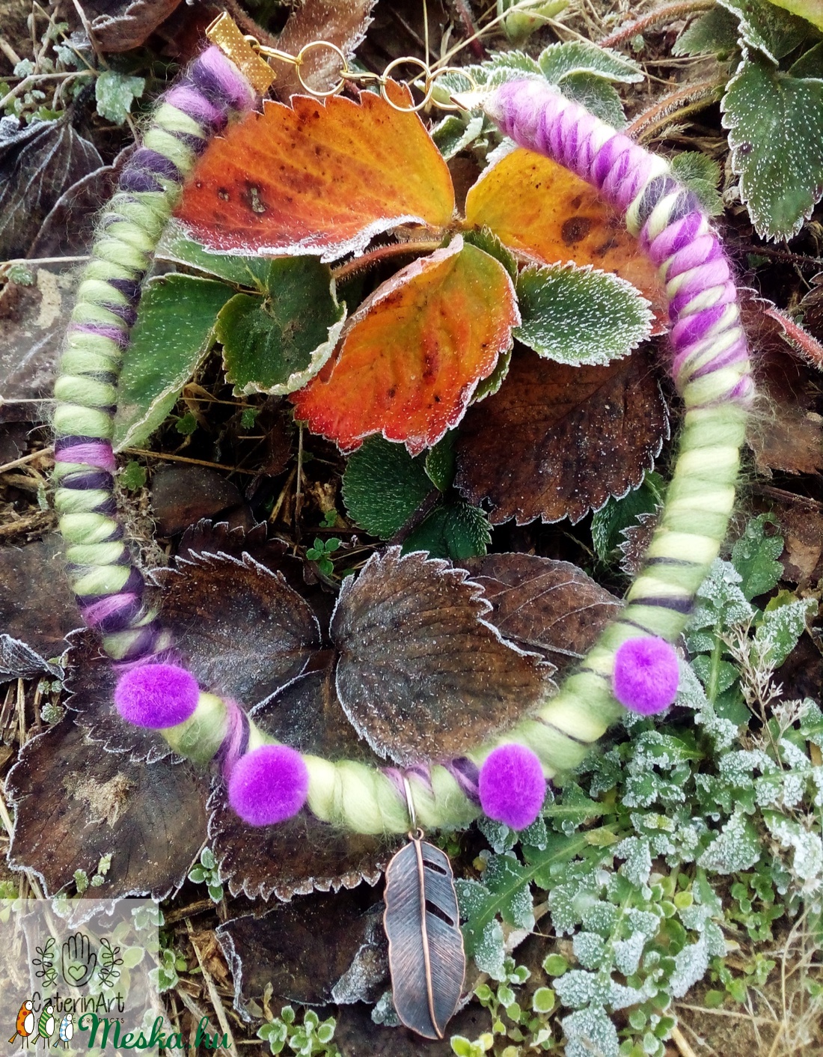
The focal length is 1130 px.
Compute the real length of the gold clasp at (265, 75).
A. 4.3 centimeters B. 6.3 centimeters C. 2.9 centimeters
Answer: B
Report the longest visible dimension of the copper feather pendant.
A. 2.3 centimeters B. 4.4 centimeters C. 1.2 centimeters
Answer: B
Can you estimate how wide the felted wool necklace actually is?
A. 92.4 centimeters B. 14.7 centimeters C. 27.1 centimeters D. 50.0 centimeters
Answer: B
Can I get the width of the copper feather pendant?
A. 1.5 centimeters B. 2.6 centimeters
Answer: A
The gold clasp at (265, 75) less wide than 3 centimeters?
A. Yes B. No
Answer: A
I'd like to know the distance between the gold clasp at (265, 75) and the felted wool necklace at (623, 641).
A. 15.4 centimeters B. 32.8 centimeters
Answer: A
